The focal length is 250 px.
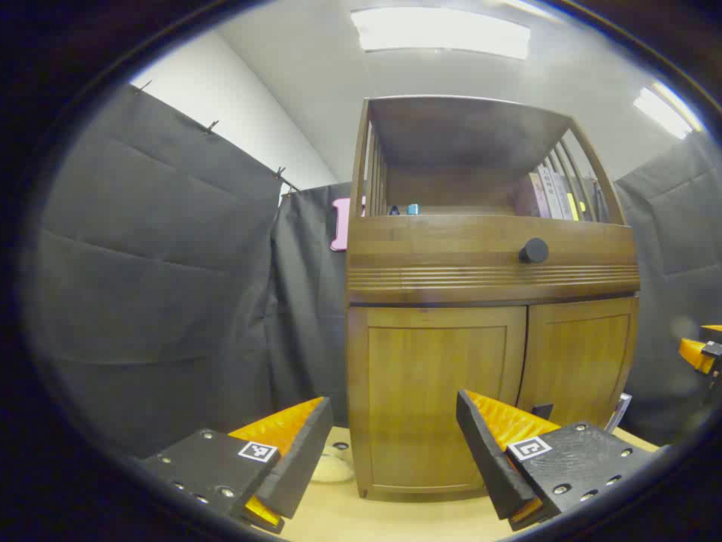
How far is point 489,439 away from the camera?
0.237ft

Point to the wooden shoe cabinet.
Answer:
(492, 260)

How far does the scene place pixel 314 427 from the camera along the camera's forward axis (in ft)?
0.347

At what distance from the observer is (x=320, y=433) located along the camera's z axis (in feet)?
0.375

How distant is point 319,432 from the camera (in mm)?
112

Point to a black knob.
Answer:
[534, 249]

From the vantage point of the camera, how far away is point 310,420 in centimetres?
10.9

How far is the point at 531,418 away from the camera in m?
0.078

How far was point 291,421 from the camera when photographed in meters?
0.105

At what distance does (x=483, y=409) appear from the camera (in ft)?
0.339

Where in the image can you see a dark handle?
(543,410)
